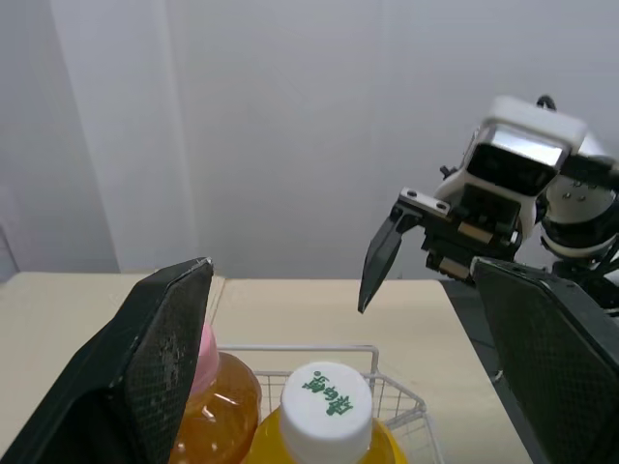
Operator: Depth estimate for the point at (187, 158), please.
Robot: 1015 mm
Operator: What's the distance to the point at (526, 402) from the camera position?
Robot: 76 mm
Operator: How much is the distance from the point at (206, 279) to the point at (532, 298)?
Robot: 74 mm
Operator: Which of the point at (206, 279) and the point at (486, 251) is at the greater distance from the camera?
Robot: The point at (486, 251)
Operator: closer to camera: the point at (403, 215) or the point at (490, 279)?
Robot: The point at (490, 279)
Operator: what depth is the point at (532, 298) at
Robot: 74 mm
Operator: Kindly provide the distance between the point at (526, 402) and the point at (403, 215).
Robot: 145 mm
